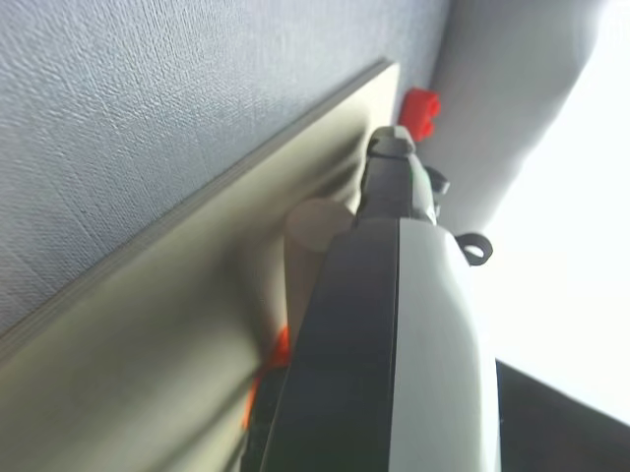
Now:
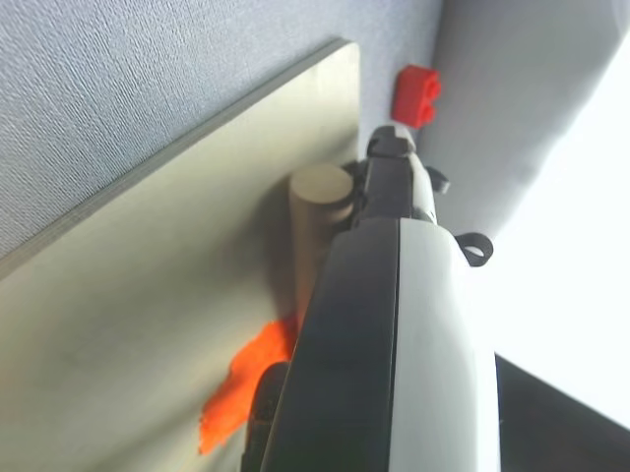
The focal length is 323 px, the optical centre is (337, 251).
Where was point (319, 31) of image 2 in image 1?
[374, 56]
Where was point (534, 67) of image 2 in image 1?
[513, 88]
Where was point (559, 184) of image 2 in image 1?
[529, 184]
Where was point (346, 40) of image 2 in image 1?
[389, 62]
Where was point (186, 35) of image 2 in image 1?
[306, 58]
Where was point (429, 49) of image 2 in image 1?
[429, 70]
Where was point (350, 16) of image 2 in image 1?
[392, 43]
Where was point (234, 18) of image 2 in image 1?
[333, 44]
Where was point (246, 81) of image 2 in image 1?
[330, 94]
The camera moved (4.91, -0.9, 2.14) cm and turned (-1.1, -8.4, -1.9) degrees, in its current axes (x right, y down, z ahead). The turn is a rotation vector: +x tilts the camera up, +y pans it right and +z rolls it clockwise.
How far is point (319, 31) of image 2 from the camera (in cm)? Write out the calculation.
In image 1: (374, 56)
Lens distortion: small
Without the rotation = (374, 56) rotated by (1.1, 8.4, 1.9) degrees = (431, 44)
Parallax in x = 431 - 319 = 112 px
Pixels from centre = 431 - 337 = 94 px
Depth = (focal length * move right - pixels from centre * move ahead) / parallax = (323 * 4.91 - 94 * 2.14) / 112 = (1585.93 - 201.16) / 112 = 1384.77 / 112 = 12.4 cm
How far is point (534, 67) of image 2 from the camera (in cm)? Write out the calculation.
In image 1: (513, 88)
Lens distortion: small
Without the rotation = (513, 88) rotated by (1.1, 8.4, 1.9) degrees = (589, 71)
Parallax in x = 589 - 534 = 55 px
Pixels from centre = 589 - 337 = 252 px
Depth = (focal length * move right - pixels from centre * move ahead) / parallax = (323 * 4.91 - 252 * 2.14) / 55 = (1585.93 - 539.28) / 55 = 1046.65 / 55 = 19.0 cm
